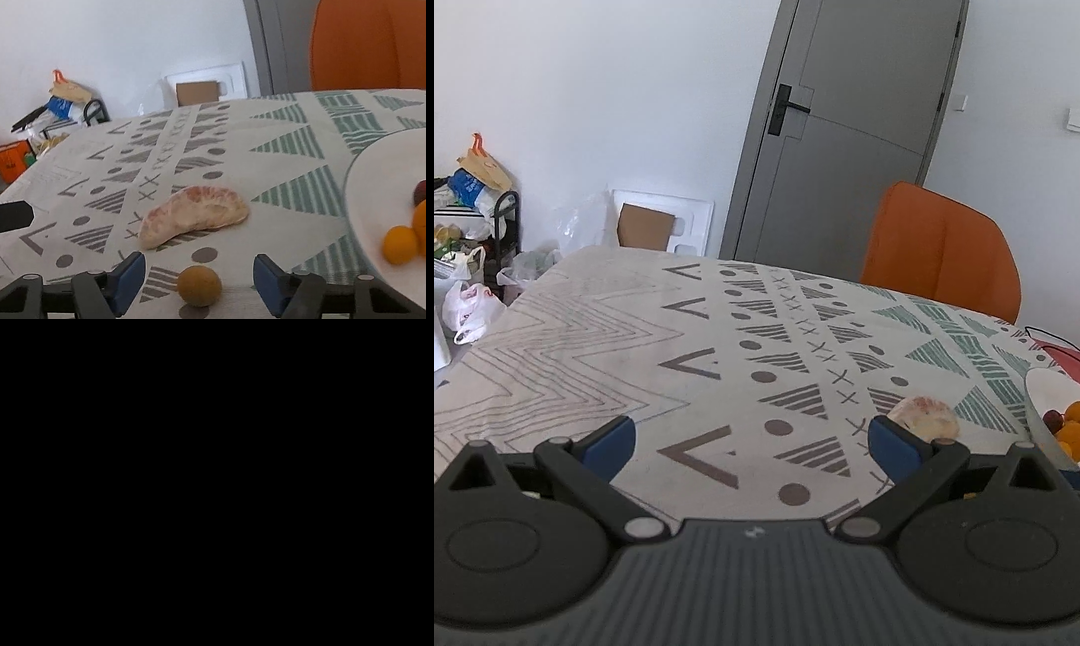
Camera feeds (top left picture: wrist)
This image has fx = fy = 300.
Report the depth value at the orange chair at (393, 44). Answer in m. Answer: 0.533
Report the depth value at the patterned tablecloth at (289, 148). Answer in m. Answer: 0.293
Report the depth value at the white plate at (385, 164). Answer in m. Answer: 0.195
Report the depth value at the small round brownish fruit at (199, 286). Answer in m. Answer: 0.166
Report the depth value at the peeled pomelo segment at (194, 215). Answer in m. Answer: 0.229
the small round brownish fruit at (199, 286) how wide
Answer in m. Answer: 0.026
